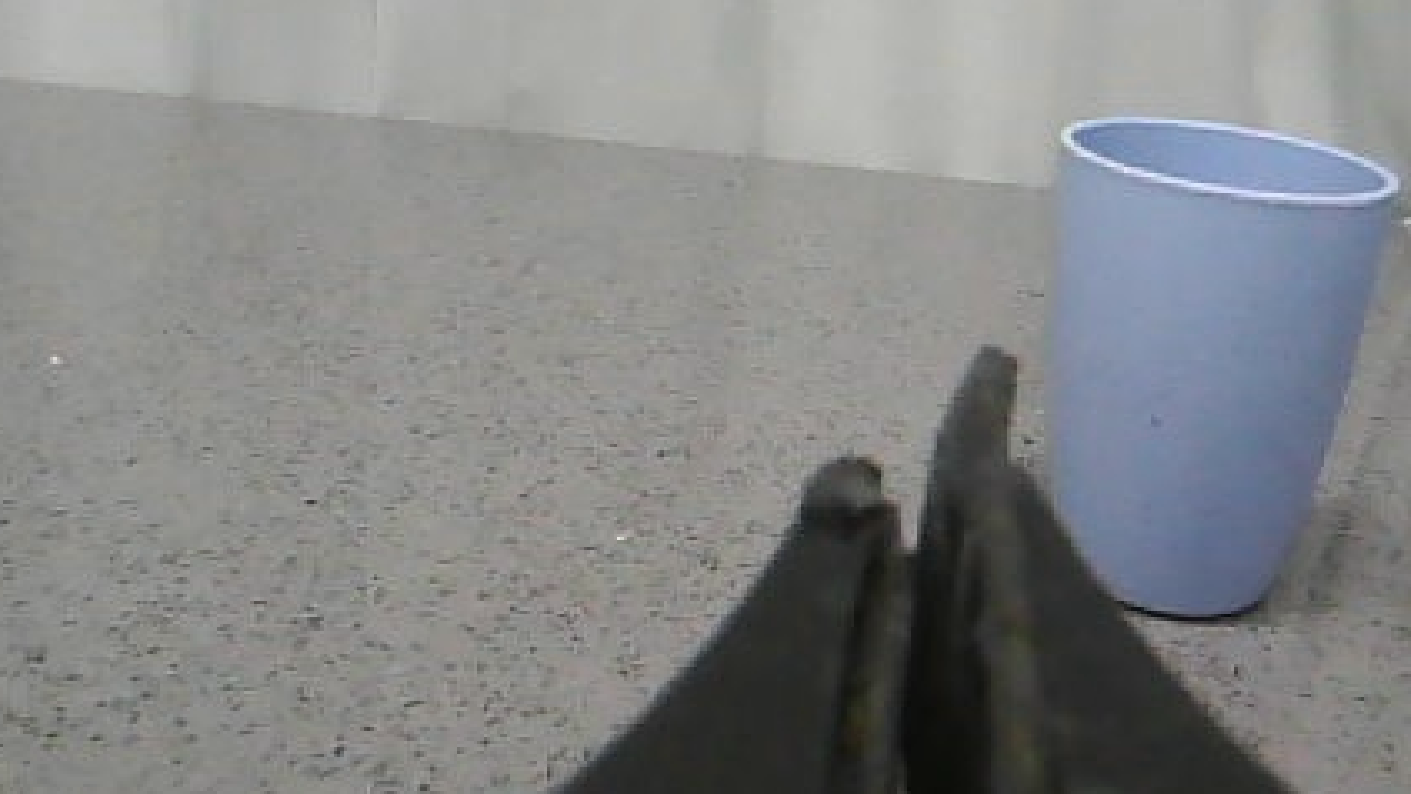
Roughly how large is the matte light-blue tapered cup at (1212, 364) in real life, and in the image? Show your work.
Real size ≈ 12.2 cm
Edge pixels: (1191, 616), (1232, 127)
Apparent size = √((1232 - 1191)² + (616 - 127)²) = 491 px
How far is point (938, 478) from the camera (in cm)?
11.9
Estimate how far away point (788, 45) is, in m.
0.786
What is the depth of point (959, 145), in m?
0.806
